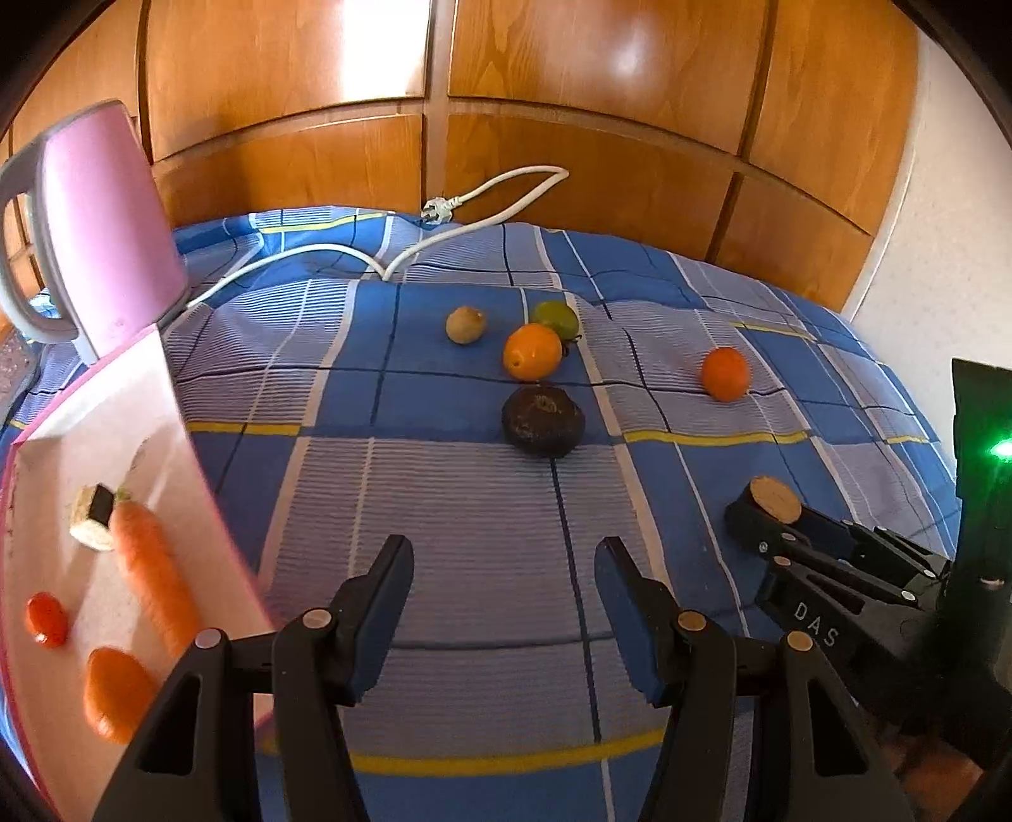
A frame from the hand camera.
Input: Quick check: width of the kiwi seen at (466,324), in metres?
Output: 0.028 metres
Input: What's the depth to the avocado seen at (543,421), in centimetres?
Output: 19.0 centimetres
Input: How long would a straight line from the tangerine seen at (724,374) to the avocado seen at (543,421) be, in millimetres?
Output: 146 millimetres
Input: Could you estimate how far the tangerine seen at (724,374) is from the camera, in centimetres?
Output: 23.5 centimetres
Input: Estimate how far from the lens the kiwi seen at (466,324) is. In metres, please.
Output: 0.245 metres
